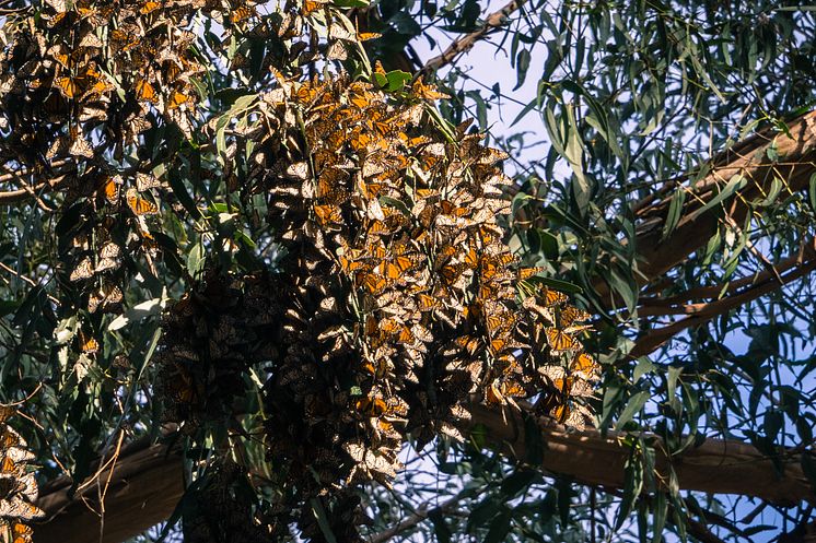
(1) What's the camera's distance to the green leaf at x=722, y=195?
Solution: 3.60 m
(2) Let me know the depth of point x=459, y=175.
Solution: 2.85 m
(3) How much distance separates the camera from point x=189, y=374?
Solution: 2.84 m
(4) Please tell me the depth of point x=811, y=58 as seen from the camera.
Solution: 4.64 m
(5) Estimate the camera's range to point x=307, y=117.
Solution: 2.73 m
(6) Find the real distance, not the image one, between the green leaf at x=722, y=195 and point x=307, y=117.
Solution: 1.17 m
